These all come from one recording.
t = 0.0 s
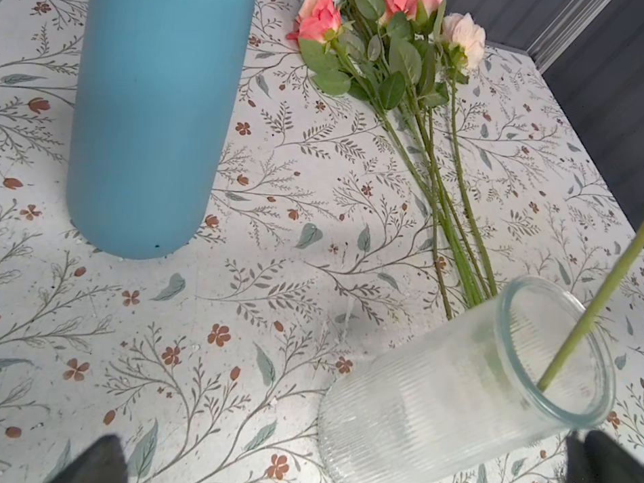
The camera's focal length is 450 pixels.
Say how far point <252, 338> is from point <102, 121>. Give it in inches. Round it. about 7 inches
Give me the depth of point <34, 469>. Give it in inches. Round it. about 11 inches
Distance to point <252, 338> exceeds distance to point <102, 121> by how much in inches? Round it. about 4 inches
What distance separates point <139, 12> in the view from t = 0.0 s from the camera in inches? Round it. about 8 inches
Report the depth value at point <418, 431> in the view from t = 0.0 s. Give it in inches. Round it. about 10 inches
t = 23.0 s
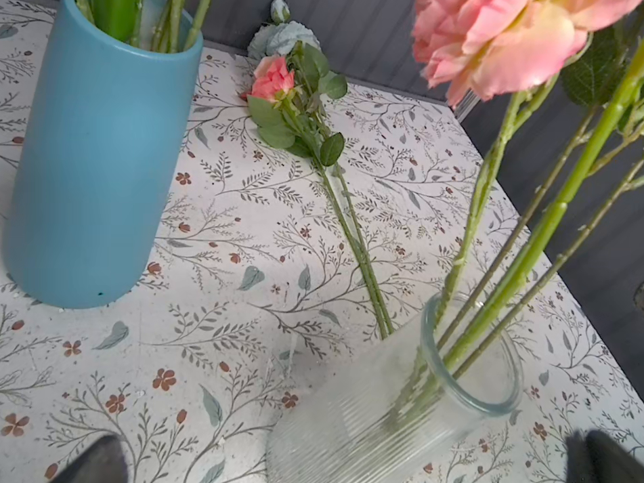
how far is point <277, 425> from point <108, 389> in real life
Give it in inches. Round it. about 5 inches
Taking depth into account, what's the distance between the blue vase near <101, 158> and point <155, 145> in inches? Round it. about 1 inch
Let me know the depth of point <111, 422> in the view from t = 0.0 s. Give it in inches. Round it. about 12 inches
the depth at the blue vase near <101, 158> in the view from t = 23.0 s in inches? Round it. about 10 inches
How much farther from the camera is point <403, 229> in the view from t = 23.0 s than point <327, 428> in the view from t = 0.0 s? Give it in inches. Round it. 11 inches
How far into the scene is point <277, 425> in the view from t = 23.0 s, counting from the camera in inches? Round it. about 15 inches
